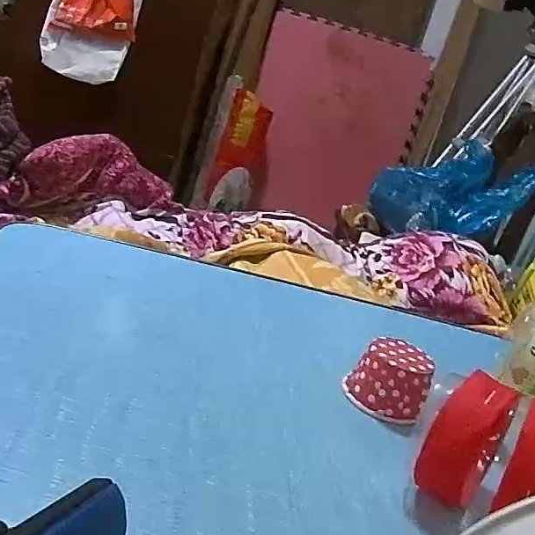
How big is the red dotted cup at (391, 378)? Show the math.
Real span ≈ 4.5 cm
Edges: (372, 416), (409, 343)
Apparent span = √((409 - 372)² + (416 - 343)²) = 82 px
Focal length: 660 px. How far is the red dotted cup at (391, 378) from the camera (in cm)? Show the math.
Distance from the camera = focal length · real span / apparent span = 660 · 4.5 / 82 = 36.2 cm
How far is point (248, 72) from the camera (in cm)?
252.5
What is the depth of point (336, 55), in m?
2.612
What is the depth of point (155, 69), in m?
2.183
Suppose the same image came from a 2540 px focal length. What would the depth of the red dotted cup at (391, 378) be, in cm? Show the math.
Distance from the camera = focal length · real span / apparent span = 2540 · 4.5 / 82 = 139.4 cm
